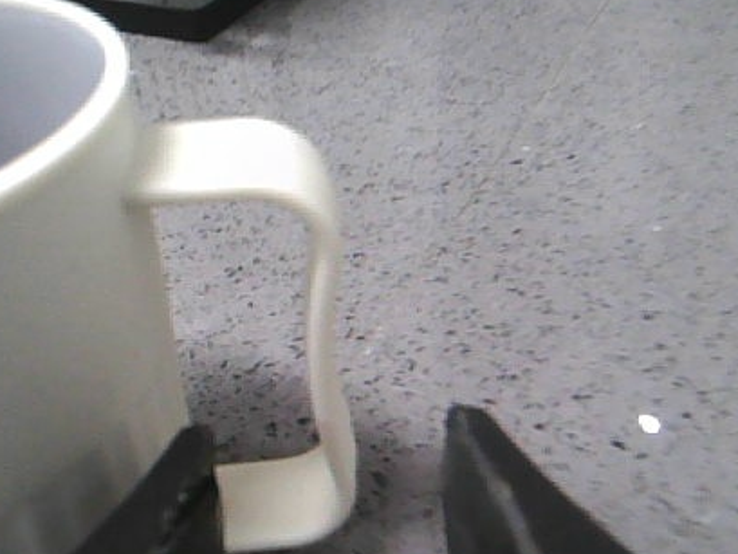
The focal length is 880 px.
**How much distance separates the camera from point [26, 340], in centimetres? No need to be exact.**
9cm or so.

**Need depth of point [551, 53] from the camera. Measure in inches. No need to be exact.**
Estimated at 13in.

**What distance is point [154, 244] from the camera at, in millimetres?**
103mm or so.

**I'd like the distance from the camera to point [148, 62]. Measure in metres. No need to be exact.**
The depth is 0.36m.

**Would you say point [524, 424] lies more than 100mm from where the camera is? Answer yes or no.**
Yes

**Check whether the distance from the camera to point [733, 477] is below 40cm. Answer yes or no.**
Yes

